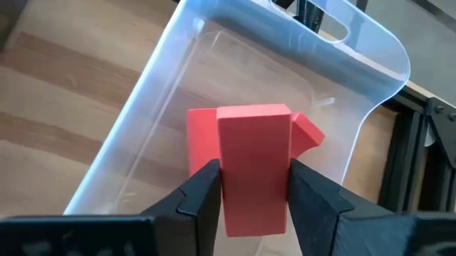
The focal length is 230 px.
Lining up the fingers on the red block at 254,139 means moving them 0.00 metres to the left and 0.02 metres up.
